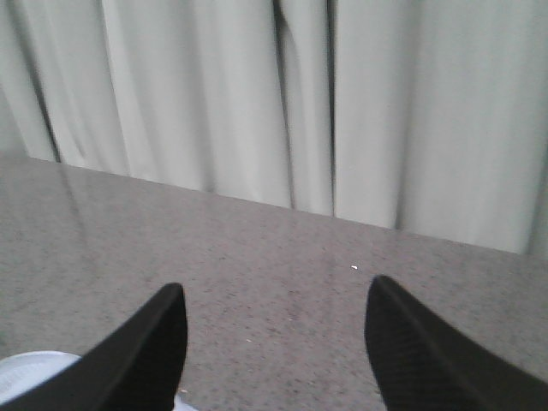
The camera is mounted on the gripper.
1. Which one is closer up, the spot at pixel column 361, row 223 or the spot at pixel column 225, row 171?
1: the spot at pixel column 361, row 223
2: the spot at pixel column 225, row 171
1
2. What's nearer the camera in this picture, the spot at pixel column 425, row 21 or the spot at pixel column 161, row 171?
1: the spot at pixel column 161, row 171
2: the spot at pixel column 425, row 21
2
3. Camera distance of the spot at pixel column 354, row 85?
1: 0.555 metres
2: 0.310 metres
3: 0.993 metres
1
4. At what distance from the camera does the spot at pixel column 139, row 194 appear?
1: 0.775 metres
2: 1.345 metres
1
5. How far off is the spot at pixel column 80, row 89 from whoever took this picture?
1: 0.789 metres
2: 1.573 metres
1
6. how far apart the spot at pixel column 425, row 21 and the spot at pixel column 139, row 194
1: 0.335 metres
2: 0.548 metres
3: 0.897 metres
2
